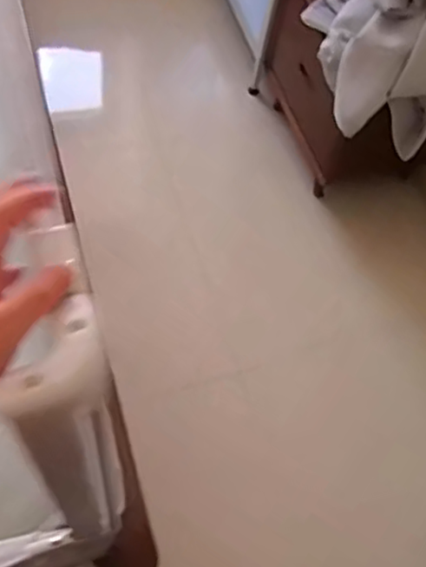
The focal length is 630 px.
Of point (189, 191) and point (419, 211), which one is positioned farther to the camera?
point (189, 191)

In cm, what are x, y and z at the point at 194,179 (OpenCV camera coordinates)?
(-6.4, -37.7, 234.1)

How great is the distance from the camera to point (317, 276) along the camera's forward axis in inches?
87.88

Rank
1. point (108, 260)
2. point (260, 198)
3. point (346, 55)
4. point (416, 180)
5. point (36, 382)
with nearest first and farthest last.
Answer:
point (36, 382) → point (346, 55) → point (416, 180) → point (260, 198) → point (108, 260)

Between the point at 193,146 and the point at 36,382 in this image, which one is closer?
the point at 36,382

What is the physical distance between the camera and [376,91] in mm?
1525

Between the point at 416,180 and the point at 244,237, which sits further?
the point at 244,237

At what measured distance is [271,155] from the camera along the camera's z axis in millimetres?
2155

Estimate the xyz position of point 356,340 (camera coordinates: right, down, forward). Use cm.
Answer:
(51.0, 20.3, 221.4)

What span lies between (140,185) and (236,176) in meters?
0.436

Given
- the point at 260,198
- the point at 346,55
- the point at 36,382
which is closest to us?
the point at 36,382

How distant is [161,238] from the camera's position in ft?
7.689

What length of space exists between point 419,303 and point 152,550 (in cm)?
134.2

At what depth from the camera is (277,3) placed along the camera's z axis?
6.143 ft

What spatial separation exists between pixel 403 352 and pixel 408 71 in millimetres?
1013

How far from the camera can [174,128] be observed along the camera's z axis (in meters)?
2.433

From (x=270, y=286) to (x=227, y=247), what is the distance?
21.0 centimetres

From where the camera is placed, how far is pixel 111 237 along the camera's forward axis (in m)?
2.486

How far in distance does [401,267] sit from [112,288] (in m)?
1.051

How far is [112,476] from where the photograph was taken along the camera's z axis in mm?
1145

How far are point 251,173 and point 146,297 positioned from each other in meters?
0.596

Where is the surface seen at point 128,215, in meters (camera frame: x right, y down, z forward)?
(-0.322, -0.260, 2.472)

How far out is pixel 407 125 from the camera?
159.1cm
